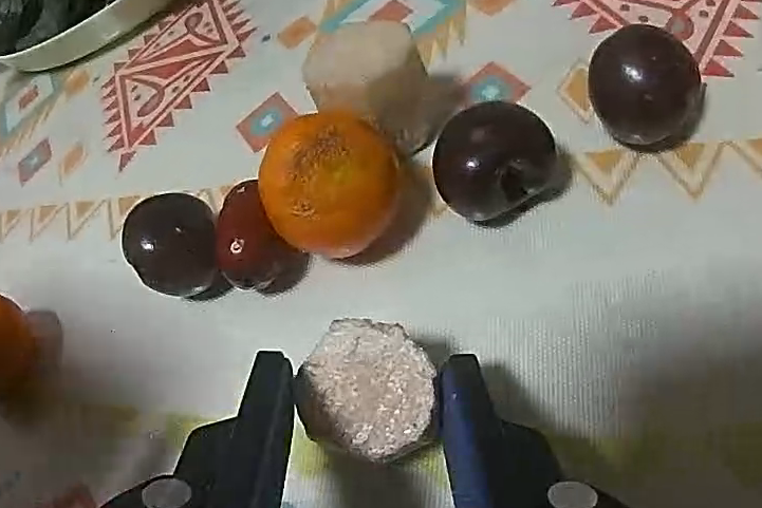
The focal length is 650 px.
[request] teleop here, will the orange at x=330, y=173 fit between the pads at 74 mm open? Write 1 for yes and 0 for no.
[reply] 1
[request] Which is further into the scene, the beige chunk at x=366, y=382 or the orange at x=330, y=173?
[reply] the orange
